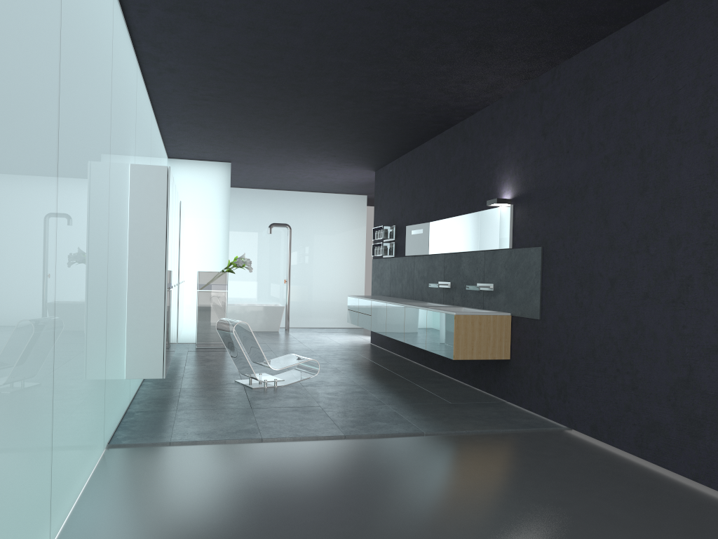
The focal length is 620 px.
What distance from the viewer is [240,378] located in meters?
8.73

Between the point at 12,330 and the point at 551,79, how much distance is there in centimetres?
598

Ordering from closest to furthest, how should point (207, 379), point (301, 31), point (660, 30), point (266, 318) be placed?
point (660, 30)
point (301, 31)
point (207, 379)
point (266, 318)

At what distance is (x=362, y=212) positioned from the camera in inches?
694

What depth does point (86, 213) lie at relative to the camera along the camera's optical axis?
13.5 ft

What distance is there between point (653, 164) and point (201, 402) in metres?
5.20

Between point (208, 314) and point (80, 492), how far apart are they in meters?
8.05

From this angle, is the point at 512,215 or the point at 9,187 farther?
the point at 512,215

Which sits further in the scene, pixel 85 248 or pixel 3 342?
pixel 85 248

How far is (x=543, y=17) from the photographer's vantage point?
5.43m

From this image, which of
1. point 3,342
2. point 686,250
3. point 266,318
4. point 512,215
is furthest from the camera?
point 266,318

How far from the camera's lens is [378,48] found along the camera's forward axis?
6.29 meters

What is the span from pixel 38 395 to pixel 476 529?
2551 millimetres

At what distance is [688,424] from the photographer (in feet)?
15.6

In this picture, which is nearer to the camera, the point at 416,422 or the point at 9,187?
the point at 9,187

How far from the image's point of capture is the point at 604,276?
5.79 m

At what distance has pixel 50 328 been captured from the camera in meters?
3.22

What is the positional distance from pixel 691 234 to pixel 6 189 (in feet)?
15.0

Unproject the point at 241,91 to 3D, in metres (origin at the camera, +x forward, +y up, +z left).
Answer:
(7.91, 2.43, 1.49)

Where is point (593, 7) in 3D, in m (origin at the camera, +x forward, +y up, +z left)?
(5.21, 2.31, -1.97)

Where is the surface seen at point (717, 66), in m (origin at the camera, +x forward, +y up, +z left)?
(4.56, 1.59, -2.63)

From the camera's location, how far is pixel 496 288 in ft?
25.8

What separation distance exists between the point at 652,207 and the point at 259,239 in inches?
505
